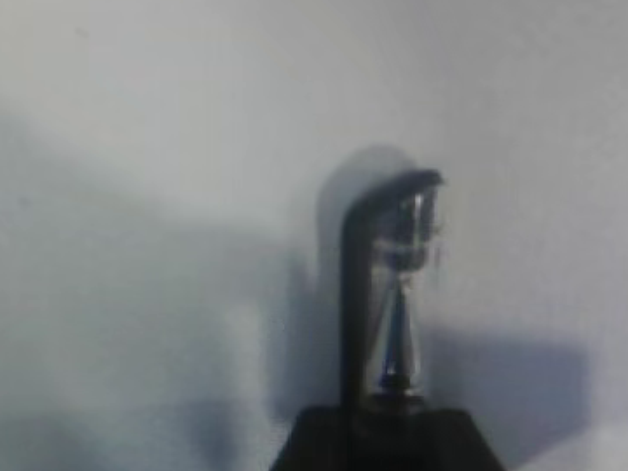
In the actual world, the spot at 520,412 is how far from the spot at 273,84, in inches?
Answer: I'd say 2.2 in.
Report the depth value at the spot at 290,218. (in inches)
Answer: 4.4 in from the camera.
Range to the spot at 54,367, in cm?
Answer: Looks like 11.7 cm.
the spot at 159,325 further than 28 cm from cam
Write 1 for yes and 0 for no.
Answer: 0
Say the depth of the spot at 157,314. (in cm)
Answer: The spot at 157,314 sits about 11.4 cm away.
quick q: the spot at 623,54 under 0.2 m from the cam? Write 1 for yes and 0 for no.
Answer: 1
